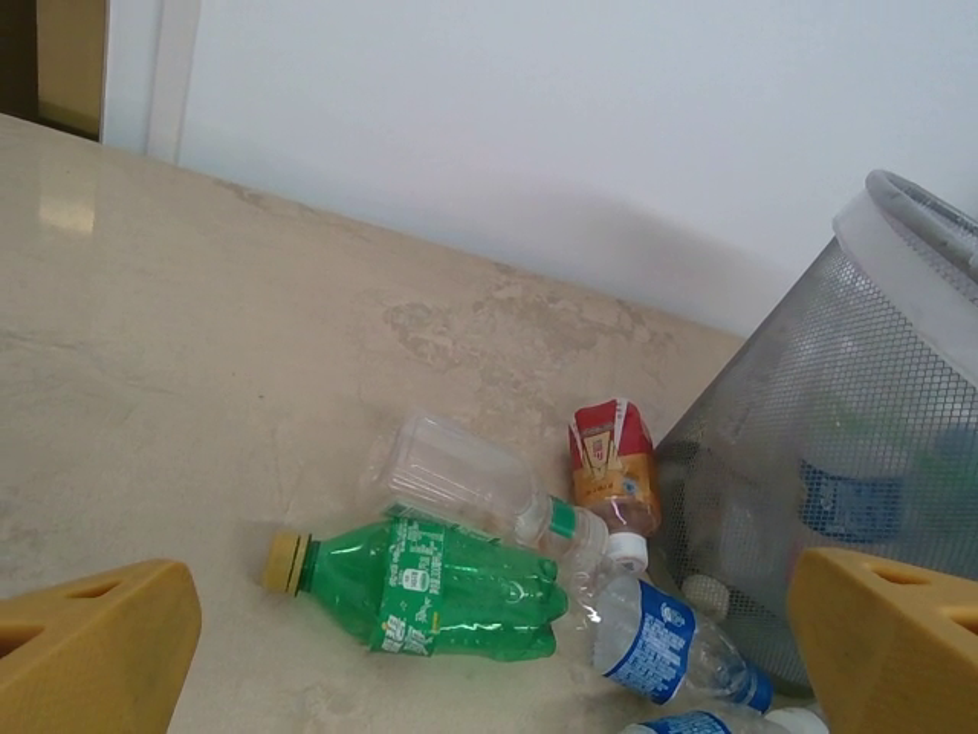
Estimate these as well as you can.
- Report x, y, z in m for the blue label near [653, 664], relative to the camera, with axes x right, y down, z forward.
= [0.098, 0.173, 0.339]
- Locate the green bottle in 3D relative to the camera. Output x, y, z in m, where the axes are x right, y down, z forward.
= [-0.034, 0.115, 0.304]
